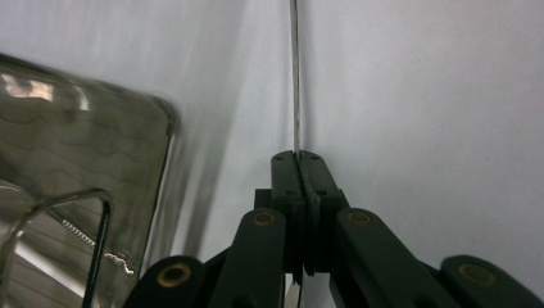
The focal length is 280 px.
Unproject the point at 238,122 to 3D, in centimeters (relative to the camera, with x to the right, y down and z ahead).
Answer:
(-1.4, -1.3, 11.6)

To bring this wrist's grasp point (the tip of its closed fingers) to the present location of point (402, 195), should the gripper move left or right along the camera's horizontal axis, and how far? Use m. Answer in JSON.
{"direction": "right", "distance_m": 0.038}

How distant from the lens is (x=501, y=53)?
92 mm

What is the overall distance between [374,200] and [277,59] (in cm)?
6.6

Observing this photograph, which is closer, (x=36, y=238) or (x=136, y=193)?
(x=136, y=193)

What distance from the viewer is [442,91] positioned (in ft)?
0.319

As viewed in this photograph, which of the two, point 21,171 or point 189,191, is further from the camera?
point 189,191

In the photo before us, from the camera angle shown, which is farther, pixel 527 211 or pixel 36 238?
pixel 36 238

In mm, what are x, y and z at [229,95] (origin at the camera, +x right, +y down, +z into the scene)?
(-18, -24, 116)

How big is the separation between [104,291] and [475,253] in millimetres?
137

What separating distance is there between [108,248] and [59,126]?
5.2 centimetres

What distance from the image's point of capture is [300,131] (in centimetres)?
11.0

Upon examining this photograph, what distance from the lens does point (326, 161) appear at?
108 millimetres

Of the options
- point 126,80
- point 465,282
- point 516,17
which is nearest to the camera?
point 465,282

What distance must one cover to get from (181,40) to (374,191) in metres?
0.101

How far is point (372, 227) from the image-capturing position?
2.58 inches

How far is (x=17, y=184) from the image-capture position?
6.4cm

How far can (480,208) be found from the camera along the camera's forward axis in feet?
0.316

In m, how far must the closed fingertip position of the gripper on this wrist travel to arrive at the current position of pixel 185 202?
0.051

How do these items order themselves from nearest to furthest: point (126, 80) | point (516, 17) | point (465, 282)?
1. point (465, 282)
2. point (516, 17)
3. point (126, 80)

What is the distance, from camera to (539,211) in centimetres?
9.2

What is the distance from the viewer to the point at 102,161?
0.284ft

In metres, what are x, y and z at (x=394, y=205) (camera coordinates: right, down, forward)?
(0.045, 0.019, 0.103)

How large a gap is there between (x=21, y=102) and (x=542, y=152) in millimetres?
148

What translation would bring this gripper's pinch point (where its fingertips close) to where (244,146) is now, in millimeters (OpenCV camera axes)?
(-21, -11, 2)

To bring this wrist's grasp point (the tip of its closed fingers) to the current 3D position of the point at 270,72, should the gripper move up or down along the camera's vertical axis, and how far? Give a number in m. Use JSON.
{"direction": "up", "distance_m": 0.040}

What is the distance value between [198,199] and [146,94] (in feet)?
0.171
